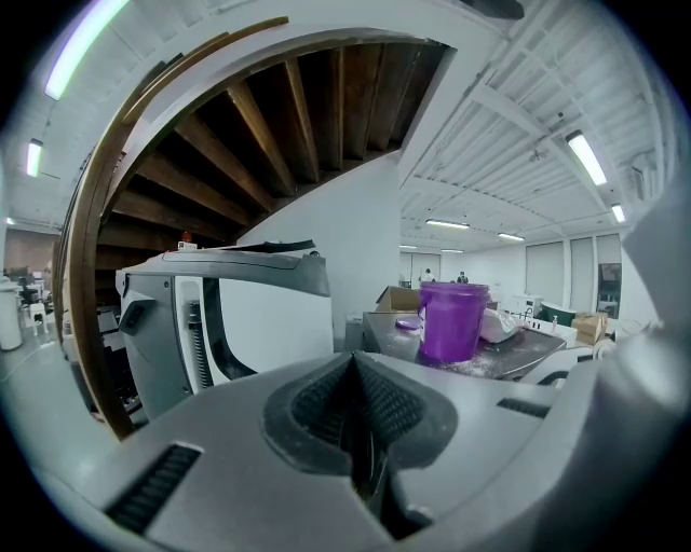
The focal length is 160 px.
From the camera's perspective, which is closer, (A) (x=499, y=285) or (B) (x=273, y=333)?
(B) (x=273, y=333)

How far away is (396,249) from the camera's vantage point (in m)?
1.75

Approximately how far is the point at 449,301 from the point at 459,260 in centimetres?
625.0

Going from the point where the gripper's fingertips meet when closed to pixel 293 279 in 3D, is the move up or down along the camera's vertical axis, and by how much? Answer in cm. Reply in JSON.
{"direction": "up", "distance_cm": 4.1}

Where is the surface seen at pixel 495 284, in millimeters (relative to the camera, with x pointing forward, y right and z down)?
(4349, 4844, 329)

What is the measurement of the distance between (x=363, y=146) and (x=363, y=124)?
0.27 m

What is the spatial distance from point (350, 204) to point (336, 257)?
56.8 cm

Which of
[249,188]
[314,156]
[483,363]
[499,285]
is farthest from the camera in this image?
[499,285]

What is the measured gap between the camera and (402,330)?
498 mm

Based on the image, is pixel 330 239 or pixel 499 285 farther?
pixel 499 285

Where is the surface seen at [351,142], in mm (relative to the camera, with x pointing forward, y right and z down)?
(1263, 21, -1215)

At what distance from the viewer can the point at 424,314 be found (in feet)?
1.12

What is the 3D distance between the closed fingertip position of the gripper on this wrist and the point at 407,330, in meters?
0.45

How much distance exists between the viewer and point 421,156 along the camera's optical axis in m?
1.49

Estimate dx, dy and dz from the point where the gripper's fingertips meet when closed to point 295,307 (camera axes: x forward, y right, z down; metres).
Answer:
(0.240, -0.128, 0.022)

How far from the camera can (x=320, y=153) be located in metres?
1.24

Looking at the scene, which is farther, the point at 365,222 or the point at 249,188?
the point at 365,222

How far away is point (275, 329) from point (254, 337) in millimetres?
50

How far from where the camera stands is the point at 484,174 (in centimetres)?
179.1

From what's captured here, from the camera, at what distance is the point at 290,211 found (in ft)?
4.98

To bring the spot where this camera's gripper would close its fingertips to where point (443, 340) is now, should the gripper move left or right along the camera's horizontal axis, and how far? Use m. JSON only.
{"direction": "right", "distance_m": 0.189}

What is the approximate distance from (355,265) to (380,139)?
4.385 ft

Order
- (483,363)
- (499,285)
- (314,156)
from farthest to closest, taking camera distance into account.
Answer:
(499,285) > (314,156) > (483,363)

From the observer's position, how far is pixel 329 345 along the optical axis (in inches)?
16.86

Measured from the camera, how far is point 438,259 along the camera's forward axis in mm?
5355

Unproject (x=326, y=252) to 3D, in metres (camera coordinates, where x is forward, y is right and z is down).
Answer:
(1.612, -0.226, -0.215)

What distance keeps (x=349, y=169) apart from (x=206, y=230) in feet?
4.88
